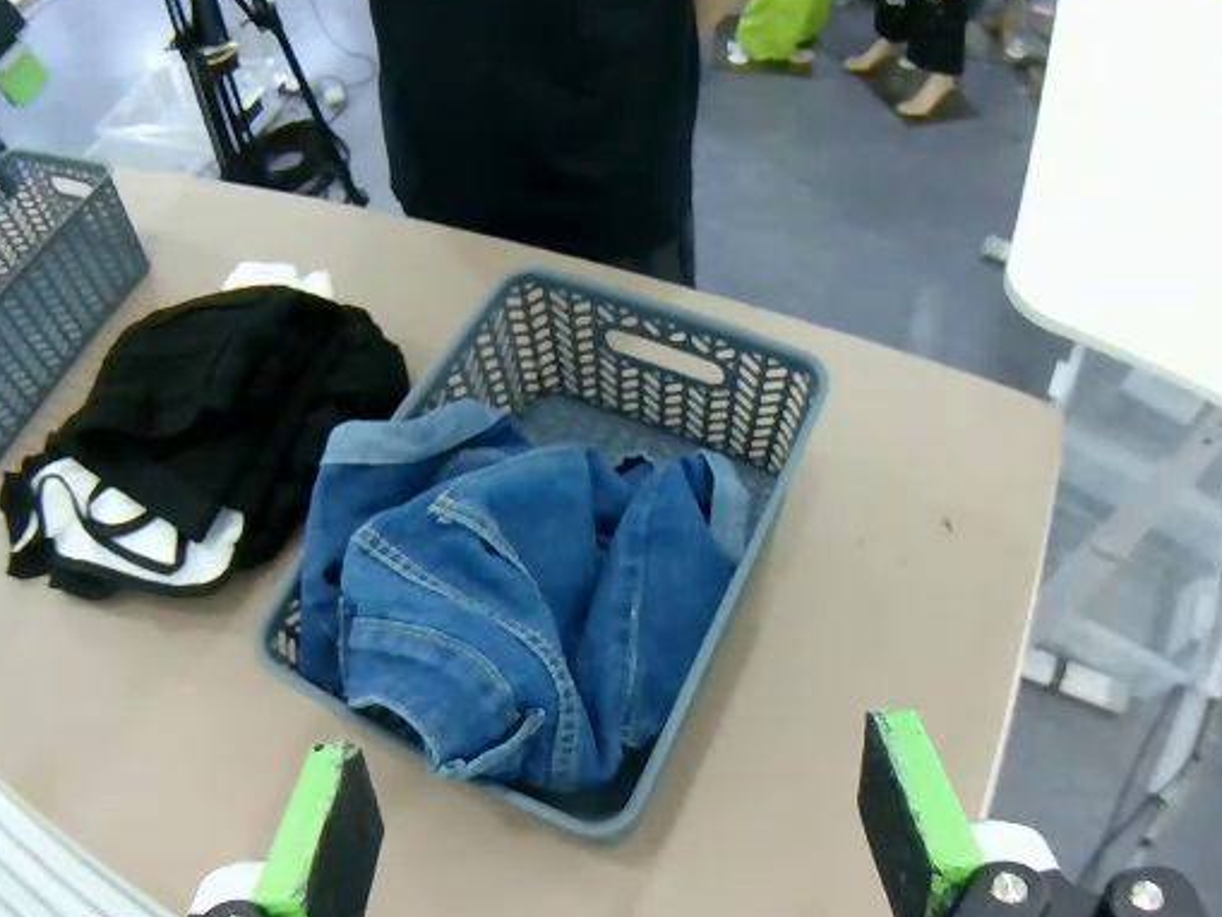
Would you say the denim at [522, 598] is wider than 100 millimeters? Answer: Yes.
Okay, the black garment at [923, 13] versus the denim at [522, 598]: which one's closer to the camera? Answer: The denim.
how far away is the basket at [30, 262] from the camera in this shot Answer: 589 millimeters.
